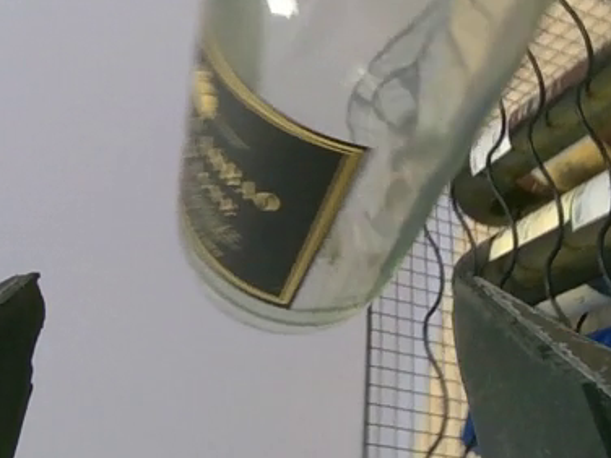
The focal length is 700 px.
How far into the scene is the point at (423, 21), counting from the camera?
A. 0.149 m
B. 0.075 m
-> A
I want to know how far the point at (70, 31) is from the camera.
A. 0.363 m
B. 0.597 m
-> B
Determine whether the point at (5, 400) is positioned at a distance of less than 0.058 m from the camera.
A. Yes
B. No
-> B
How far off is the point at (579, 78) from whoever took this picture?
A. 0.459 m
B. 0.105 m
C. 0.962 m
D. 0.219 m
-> A
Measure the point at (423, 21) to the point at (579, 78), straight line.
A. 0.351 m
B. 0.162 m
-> A
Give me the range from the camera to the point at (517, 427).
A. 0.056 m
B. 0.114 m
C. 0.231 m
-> B
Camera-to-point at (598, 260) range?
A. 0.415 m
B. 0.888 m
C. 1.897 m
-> A
